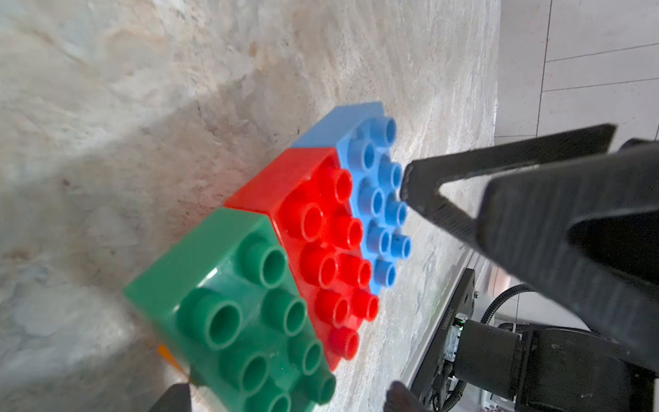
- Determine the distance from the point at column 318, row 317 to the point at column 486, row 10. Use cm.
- ~38.4 cm
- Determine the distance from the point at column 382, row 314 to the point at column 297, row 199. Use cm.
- ~16.1 cm
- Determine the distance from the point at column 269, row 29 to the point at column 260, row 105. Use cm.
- ~2.6 cm
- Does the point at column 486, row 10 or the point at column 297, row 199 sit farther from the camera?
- The point at column 486, row 10
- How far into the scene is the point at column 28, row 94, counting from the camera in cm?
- ~5.5 cm
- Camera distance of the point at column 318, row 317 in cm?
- ~10.2 cm
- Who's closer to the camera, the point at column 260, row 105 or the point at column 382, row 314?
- The point at column 260, row 105
